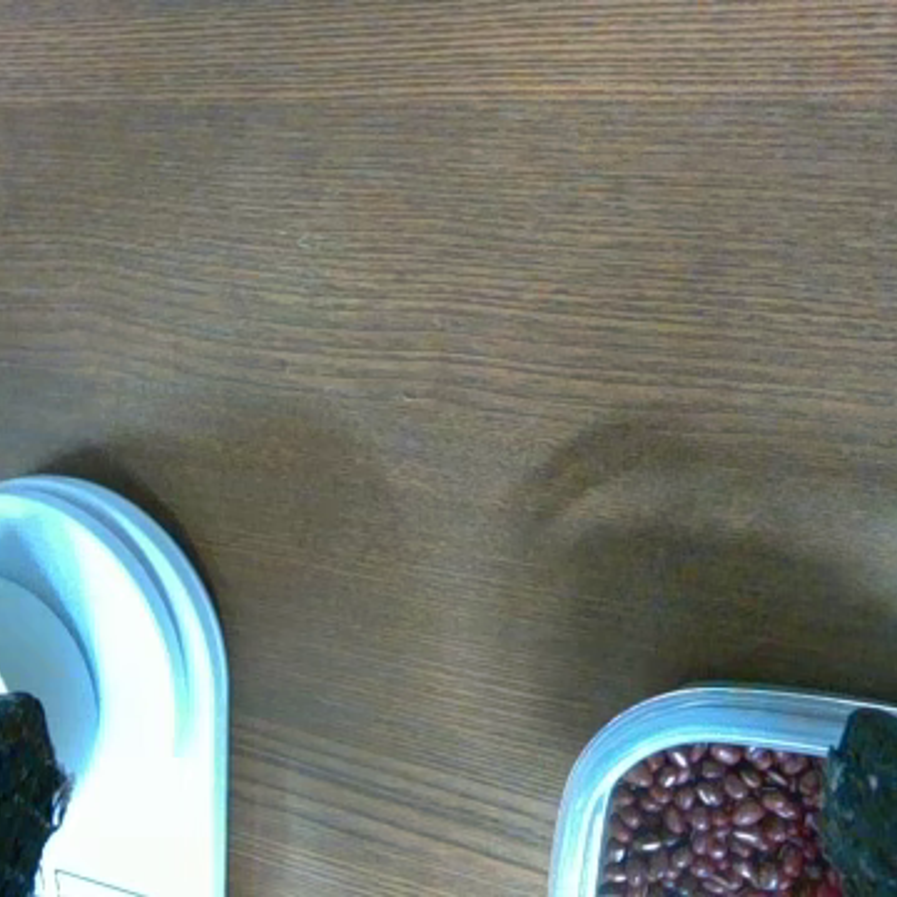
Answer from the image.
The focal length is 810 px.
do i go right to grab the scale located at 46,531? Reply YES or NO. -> NO
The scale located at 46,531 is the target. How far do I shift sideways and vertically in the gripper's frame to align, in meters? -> left 0.150m, then down 0.080m
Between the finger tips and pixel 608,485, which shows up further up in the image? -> pixel 608,485
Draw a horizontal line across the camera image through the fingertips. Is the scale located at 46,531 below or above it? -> above
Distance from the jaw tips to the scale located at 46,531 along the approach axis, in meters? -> 0.183m
